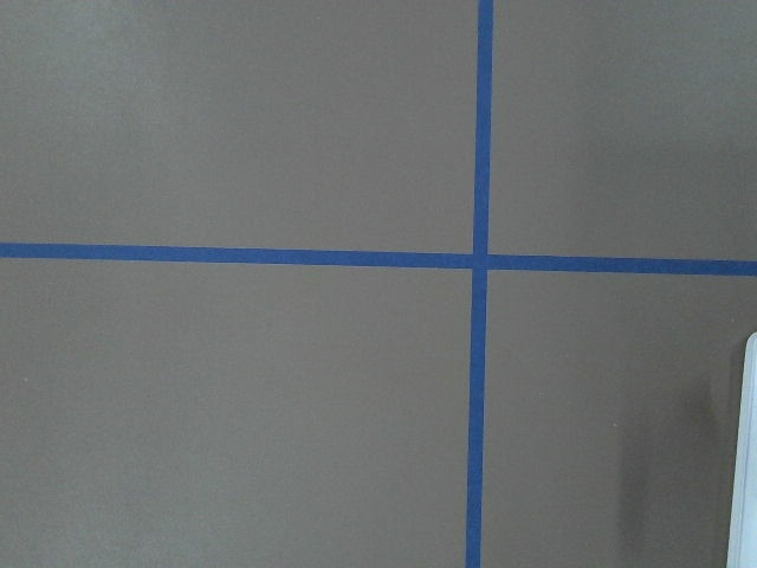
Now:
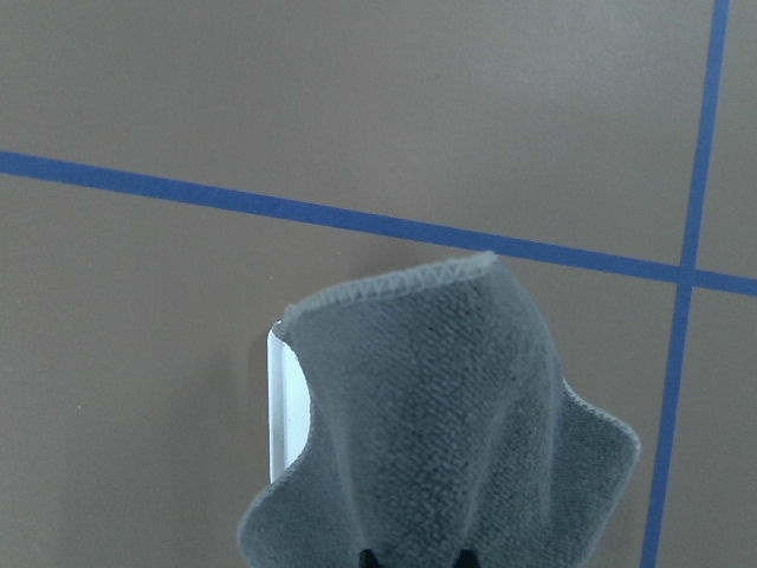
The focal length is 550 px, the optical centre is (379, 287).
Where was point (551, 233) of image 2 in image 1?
out of view
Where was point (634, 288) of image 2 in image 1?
out of view
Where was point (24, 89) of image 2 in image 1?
[552, 213]
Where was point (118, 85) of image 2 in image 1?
[612, 199]
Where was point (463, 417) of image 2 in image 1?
out of view
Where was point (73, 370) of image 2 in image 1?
[605, 400]
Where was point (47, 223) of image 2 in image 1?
[577, 300]
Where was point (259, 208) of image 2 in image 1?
[718, 271]
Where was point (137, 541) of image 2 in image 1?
[660, 518]
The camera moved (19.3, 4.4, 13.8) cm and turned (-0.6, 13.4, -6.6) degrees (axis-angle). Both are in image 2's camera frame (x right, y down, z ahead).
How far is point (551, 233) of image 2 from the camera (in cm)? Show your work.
In image 1: out of view, so can't triangulate
Estimated depth ≈ 30.1 cm
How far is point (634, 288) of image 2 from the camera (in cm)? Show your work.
In image 1: out of view, so can't triangulate
Estimated depth ≈ 31.2 cm
